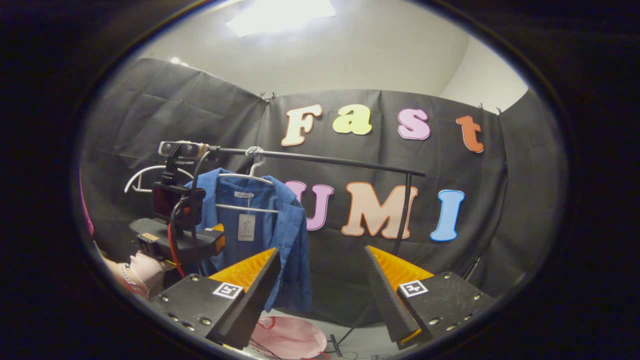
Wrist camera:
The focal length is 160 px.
[request] Is the jacket located at x=280, y=225 less than 30 cm from the camera? (yes/no)
[reply] No
[request] Tell which is farther away: the surface at x=387, y=125 or the surface at x=283, y=185. Reply in plain English.
[reply] The surface at x=387, y=125, it's more distant.
[request] Camera-to-surface at x=294, y=272 range? Reply in plain English.
[reply] Roughly 49.1 cm from the viewpoint.
[request] Say the depth of the surface at x=327, y=190. Reply in plain English.
[reply] I'd say 86.7 cm.
[request] distance from the jacket located at x=280, y=225 to the surface at x=283, y=185? Reply in plain English.
[reply] Around 13.2 cm, point to point.
[request] The surface at x=330, y=249 and the surface at x=294, y=272: distance? Reply in plain English.
[reply] It's about 35.3 cm.
